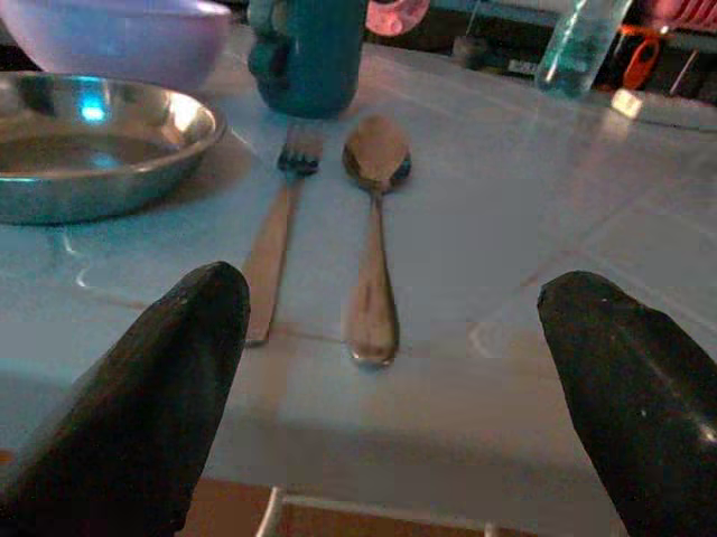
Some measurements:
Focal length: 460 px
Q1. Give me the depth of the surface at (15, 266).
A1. About 14.9 centimeters.

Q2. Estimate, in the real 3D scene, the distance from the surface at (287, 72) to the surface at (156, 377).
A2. About 28.8 centimeters.

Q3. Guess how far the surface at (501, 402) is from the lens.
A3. About 13.1 centimeters.

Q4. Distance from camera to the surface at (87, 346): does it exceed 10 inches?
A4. Nope.

